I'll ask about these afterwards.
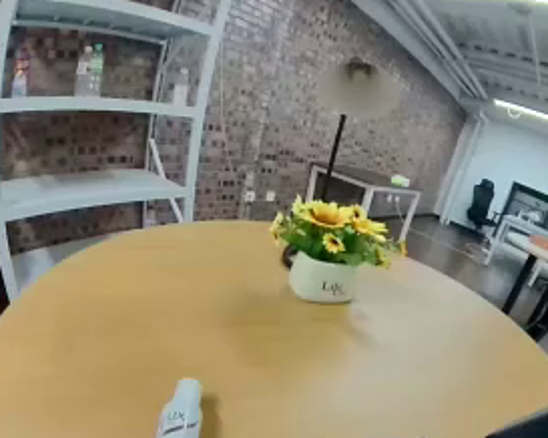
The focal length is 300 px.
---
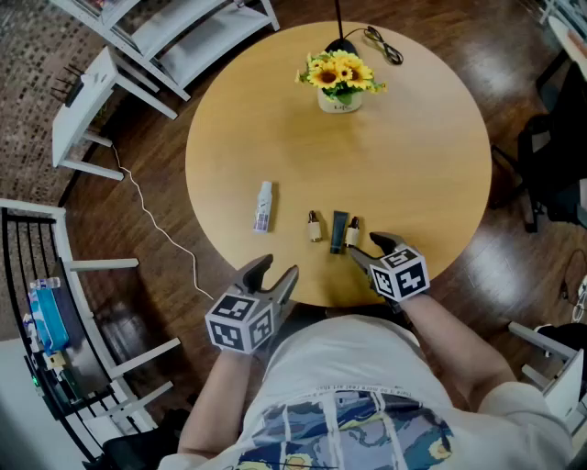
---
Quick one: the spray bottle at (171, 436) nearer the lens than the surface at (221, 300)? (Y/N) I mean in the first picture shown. Y.
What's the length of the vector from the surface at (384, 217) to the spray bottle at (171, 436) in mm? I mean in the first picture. 4732 millimeters.
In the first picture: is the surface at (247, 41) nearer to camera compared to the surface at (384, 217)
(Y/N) Y.
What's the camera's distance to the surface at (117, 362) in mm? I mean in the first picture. 349 millimeters.
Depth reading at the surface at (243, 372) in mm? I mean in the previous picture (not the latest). 352 millimeters.
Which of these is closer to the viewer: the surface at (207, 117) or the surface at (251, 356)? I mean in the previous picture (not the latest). The surface at (251, 356).
